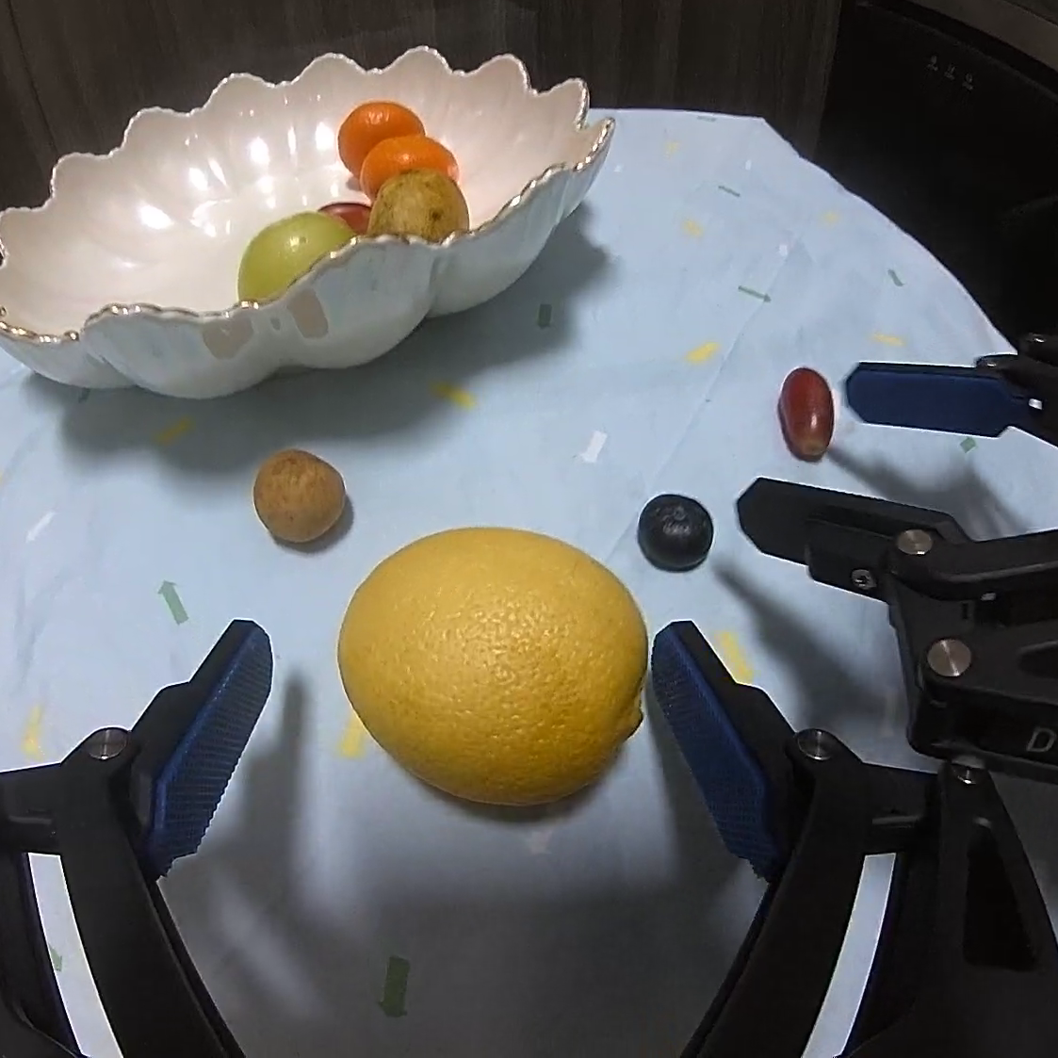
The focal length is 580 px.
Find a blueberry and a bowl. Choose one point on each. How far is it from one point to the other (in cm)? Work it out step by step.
Blueberry: at (674, 532), depth ≈ 14.4 cm
Bowl: at (114, 282), depth ≈ 23.8 cm
Gap in the image plane ≈ 25.2 cm
Depth gap = 23.8 - 14.4 = 9.4 cm
Distance = √(gap in the image plane² + depth gap²) = √(25.2² + 9.4²) = 26.9 cm
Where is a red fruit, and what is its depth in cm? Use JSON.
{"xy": [805, 409], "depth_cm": 16.3}
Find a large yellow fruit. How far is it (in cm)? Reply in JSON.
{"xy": [491, 656], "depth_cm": 8.7}
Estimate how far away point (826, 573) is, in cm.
9.5
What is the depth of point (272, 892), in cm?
10.0
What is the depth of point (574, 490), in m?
0.165
